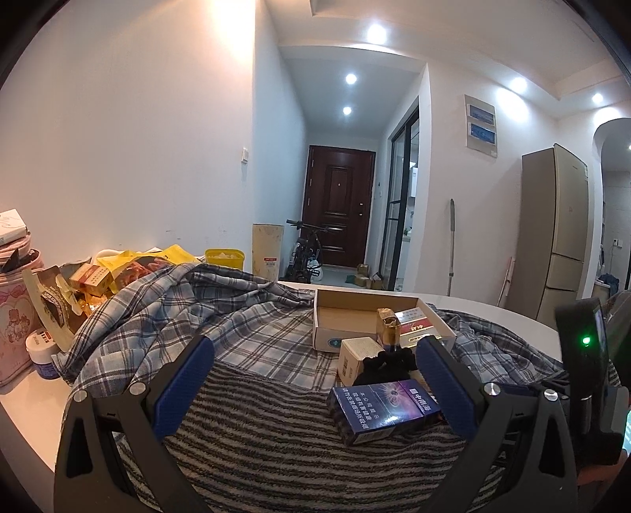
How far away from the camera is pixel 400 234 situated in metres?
2.651

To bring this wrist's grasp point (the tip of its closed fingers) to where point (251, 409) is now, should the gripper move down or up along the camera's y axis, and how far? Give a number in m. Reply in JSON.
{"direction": "down", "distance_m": 0.084}

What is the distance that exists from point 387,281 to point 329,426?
2.830m

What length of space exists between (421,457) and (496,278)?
206.0 cm

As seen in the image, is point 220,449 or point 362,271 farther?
point 362,271

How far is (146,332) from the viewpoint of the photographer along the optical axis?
247 mm

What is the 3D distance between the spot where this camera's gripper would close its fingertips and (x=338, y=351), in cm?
23.5

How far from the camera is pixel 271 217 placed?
2296 millimetres

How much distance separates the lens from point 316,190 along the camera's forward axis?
4.209m

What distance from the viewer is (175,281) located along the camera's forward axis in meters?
0.369

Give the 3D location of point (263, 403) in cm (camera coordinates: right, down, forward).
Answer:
(-4.5, 11.7, 18.1)

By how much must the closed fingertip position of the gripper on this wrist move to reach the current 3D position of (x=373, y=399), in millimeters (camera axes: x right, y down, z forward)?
(48, 75, 45)

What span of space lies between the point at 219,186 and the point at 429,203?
138.6 centimetres

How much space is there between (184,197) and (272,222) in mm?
1512

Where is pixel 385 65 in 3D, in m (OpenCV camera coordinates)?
(0.637, -1.818, 1.567)

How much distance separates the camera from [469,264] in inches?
63.51

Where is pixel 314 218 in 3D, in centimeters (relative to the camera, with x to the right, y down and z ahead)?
(-1.2, -86.0, 431.3)

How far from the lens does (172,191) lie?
2.517 ft

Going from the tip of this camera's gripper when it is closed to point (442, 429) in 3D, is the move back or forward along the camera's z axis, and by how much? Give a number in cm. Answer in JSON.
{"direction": "forward", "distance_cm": 3.0}

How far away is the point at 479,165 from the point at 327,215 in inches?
119.11

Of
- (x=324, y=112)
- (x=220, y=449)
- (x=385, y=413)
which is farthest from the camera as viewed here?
(x=324, y=112)

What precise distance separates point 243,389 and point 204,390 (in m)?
0.037

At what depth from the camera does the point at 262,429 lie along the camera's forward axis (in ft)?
0.505

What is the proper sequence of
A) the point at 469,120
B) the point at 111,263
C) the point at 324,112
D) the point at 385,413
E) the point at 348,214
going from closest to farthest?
the point at 385,413 < the point at 111,263 < the point at 469,120 < the point at 324,112 < the point at 348,214

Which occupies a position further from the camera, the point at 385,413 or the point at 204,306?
the point at 204,306

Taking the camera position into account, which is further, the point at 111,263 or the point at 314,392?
the point at 111,263

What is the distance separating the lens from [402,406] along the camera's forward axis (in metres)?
0.171
